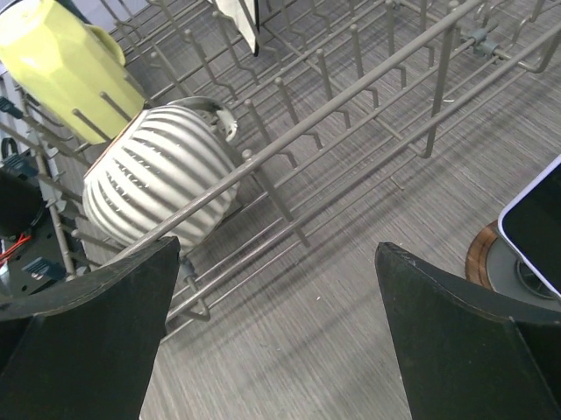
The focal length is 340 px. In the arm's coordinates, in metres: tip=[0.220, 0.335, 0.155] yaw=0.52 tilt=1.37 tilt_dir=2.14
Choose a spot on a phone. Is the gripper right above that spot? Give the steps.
Phone: pixel (530, 219)
Spot straight below the gripper: (324, 311)
Error right in the picture ≈ 0.125 m
Error up in the picture ≈ 0.027 m
Picture right, in the arm's axes = (cos(yaw), sin(yaw)) = (cos(0.52), sin(0.52)) = (0.868, 0.497)
Picture up, in the arm's axes = (-sin(yaw), cos(yaw)) = (-0.497, 0.868)
Move = error right × picture right + error up × picture up = 0.125 × (0.868, 0.497) + 0.027 × (-0.497, 0.868) = (0.095, 0.086) m
Target = tip + move = (0.220, 0.335) + (0.095, 0.086) = (0.315, 0.421) m
Length of the move = √(0.095² + 0.086²) = 0.128 m
Lined up (within 0.02 m)? 0.128 ≥ 0.02, so no
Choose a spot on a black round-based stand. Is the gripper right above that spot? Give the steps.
Black round-based stand: pixel (493, 266)
Spot straight below the gripper: (324, 311)
Error right in the picture ≈ 0.125 m
Error up in the picture ≈ 0.025 m
Picture right, in the arm's axes = (cos(yaw), sin(yaw)) = (cos(0.52), sin(0.52)) = (0.868, 0.497)
Picture up, in the arm's axes = (-sin(yaw), cos(yaw)) = (-0.497, 0.868)
Move = error right × picture right + error up × picture up = 0.125 × (0.868, 0.497) + 0.025 × (-0.497, 0.868) = (0.096, 0.084) m
Target = tip + move = (0.220, 0.335) + (0.096, 0.084) = (0.316, 0.419) m
Length of the move = √(0.096² + 0.084²) = 0.128 m
Lined up (within 0.02 m)? 0.128 ≥ 0.02, so no
